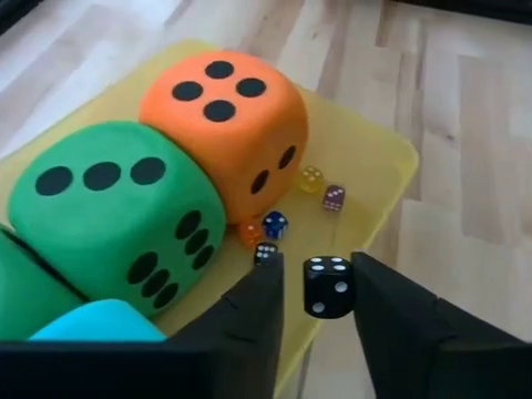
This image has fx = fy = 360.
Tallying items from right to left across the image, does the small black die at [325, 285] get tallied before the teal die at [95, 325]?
yes
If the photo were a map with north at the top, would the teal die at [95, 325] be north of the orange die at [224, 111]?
no
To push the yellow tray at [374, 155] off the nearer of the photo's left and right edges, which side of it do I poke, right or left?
left
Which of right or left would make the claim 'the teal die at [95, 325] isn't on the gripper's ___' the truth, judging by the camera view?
right
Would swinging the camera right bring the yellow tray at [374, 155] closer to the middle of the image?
yes
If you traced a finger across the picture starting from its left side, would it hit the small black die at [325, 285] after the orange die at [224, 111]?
yes
